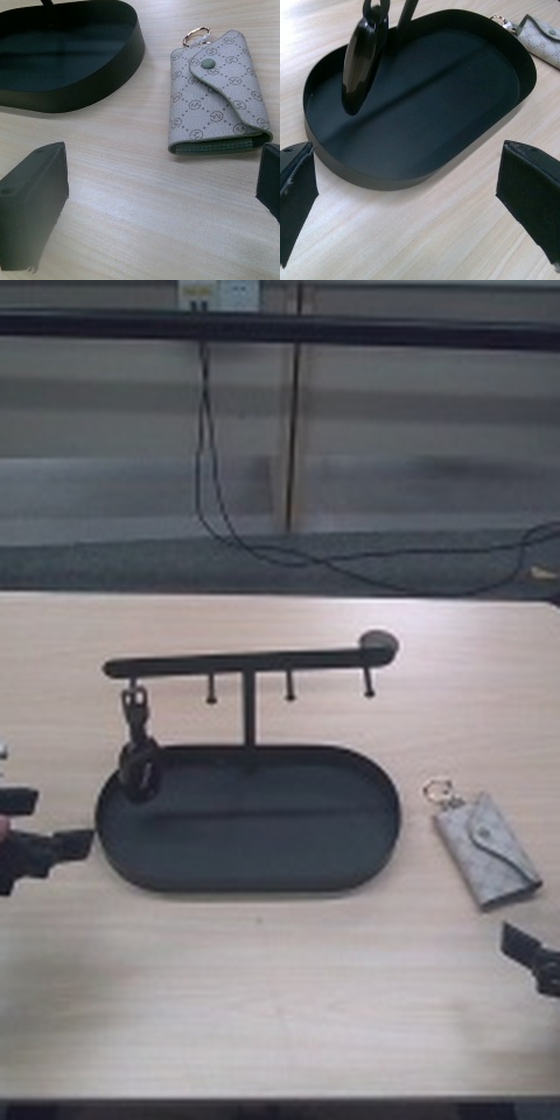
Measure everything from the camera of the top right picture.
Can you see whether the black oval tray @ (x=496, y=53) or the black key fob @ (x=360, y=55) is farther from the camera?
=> The black oval tray
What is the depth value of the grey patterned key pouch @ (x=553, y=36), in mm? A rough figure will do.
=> 387 millimetres
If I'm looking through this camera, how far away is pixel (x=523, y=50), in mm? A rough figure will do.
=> 347 millimetres
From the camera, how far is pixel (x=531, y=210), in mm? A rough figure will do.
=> 87 millimetres
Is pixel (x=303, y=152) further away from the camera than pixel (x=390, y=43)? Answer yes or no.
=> No
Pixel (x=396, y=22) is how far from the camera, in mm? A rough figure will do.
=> 334 millimetres
